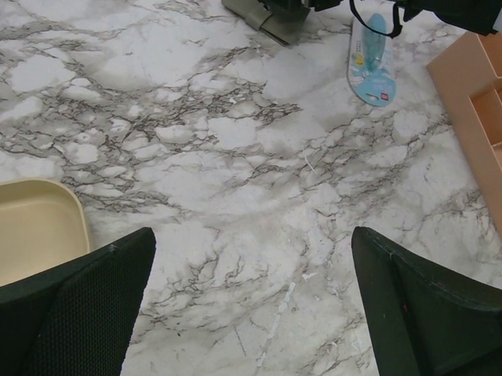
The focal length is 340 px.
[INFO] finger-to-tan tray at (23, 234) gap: 261 mm
